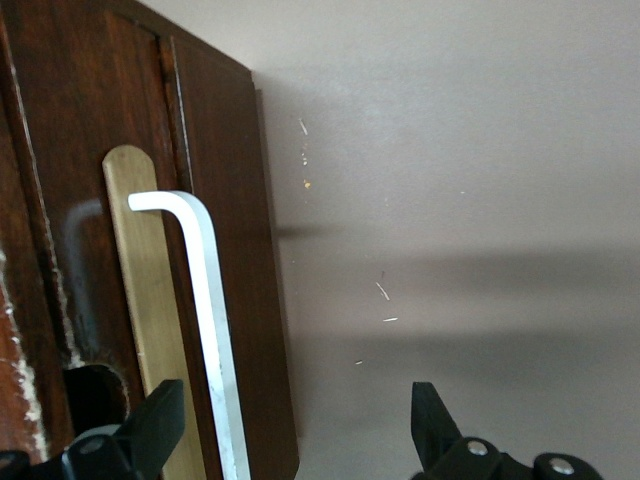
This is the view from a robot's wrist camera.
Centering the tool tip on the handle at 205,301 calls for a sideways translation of four centimetres to the left.
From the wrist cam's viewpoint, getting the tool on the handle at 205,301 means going up.
